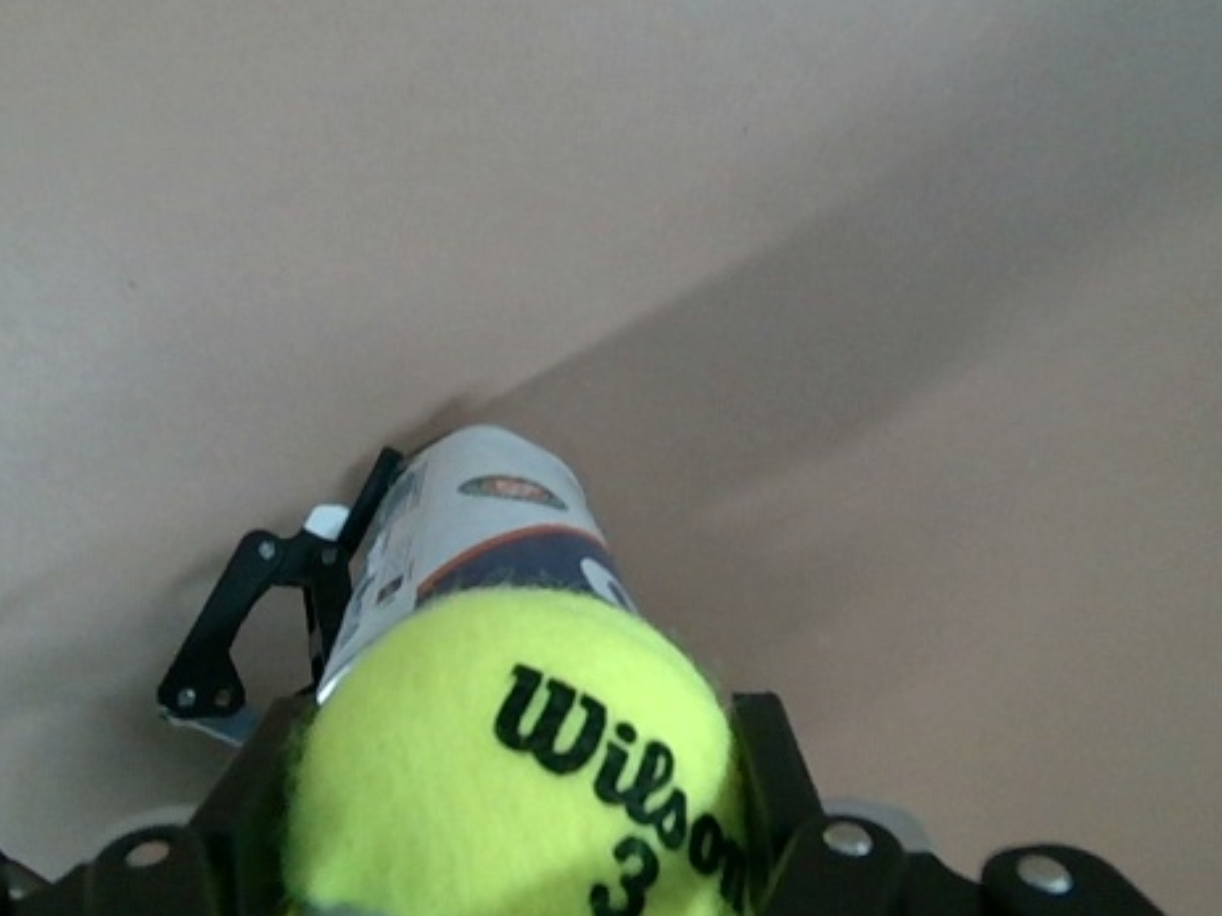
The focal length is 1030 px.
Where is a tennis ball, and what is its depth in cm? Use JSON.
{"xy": [518, 801], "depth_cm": 11.6}
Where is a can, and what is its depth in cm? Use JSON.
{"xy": [484, 510], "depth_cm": 24.2}
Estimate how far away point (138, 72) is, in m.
0.348
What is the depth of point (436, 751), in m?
0.120
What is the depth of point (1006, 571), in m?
0.408
